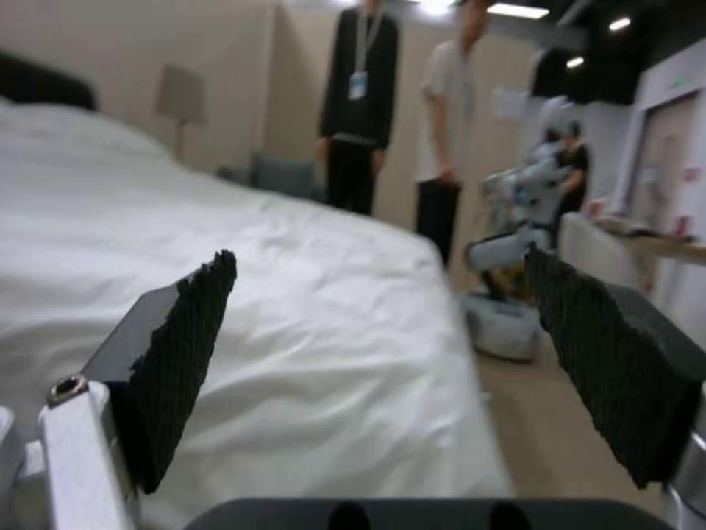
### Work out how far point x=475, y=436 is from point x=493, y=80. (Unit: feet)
11.3

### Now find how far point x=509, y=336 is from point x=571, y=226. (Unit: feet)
2.7

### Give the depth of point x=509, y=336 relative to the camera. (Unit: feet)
6.9

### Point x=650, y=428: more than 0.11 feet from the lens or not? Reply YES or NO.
YES.

